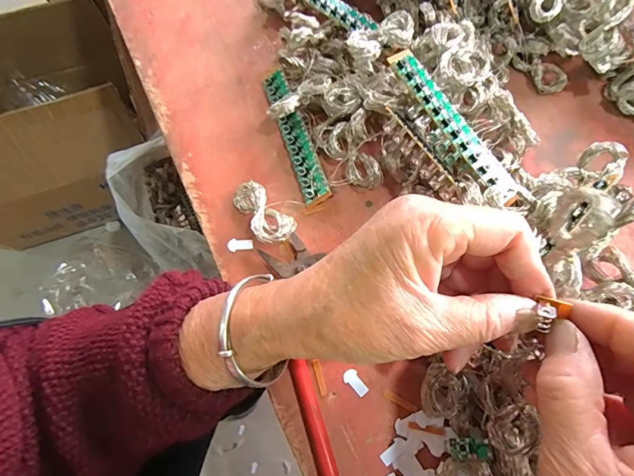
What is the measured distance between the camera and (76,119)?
2.189 ft

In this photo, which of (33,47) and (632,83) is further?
(33,47)

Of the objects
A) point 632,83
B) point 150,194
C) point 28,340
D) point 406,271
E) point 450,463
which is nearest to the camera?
point 406,271

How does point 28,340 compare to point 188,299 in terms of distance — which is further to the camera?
point 28,340

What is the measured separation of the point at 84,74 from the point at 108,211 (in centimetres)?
30.3

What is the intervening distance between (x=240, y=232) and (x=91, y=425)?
144mm

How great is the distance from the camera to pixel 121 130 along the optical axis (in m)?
0.703

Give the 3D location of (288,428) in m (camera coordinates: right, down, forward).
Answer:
(-0.017, 0.115, 0.230)

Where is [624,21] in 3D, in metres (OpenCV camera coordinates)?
(0.229, -0.161, 0.282)

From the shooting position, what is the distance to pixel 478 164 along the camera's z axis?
251 mm

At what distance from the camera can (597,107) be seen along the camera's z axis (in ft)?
1.035

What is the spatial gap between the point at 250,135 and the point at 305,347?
20.2 cm

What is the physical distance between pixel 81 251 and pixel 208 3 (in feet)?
2.444

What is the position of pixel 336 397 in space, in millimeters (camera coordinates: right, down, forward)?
(12, 99, 237)

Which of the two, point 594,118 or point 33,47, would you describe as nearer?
point 594,118

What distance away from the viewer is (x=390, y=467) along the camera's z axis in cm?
22.1

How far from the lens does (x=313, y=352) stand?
16.7 cm

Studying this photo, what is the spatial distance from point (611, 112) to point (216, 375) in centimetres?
36.1

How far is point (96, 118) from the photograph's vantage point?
67.6 centimetres

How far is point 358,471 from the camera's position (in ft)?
0.728

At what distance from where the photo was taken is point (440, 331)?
152 mm

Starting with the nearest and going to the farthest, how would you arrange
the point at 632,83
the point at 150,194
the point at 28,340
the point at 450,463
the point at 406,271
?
the point at 406,271, the point at 450,463, the point at 28,340, the point at 632,83, the point at 150,194

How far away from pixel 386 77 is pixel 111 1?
0.281 meters
